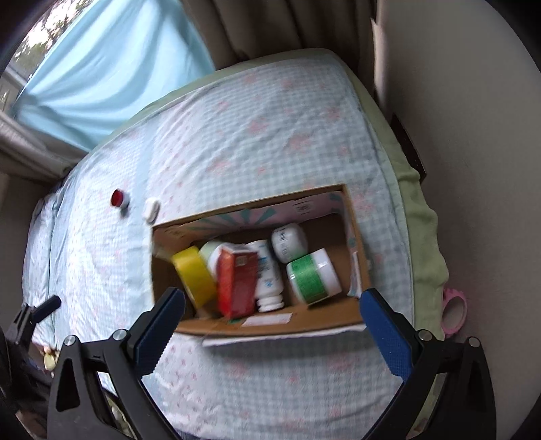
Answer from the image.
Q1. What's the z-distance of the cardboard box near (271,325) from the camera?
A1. 0.246 metres

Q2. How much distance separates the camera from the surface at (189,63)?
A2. 0.643 metres

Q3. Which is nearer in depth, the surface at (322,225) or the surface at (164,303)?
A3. the surface at (164,303)

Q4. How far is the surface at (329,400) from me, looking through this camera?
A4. 0.253 metres

